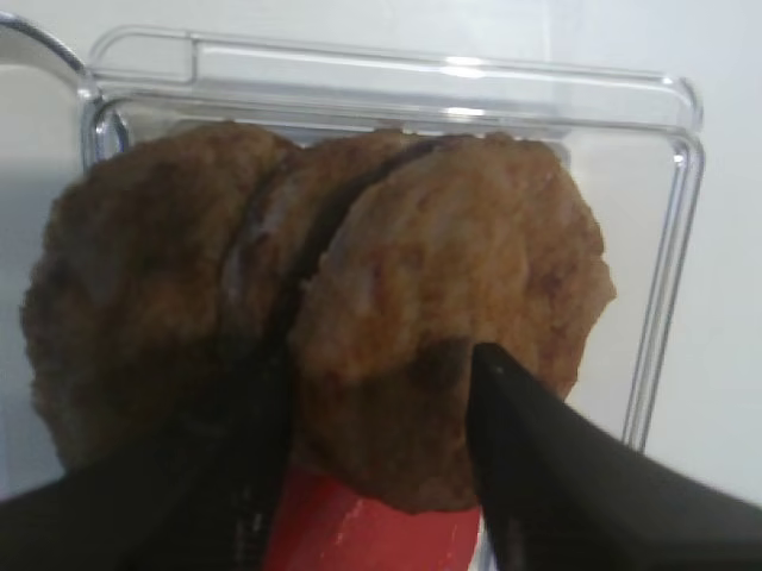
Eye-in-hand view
Along the tool's up/down axis, how far is the red slice at pixel 329,528 from the gripper's pointing line in cm? No need to be exact. You need 5cm down.
Relative to my gripper, is the red slice at pixel 329,528 on the left or the right? Left, judging by the image.
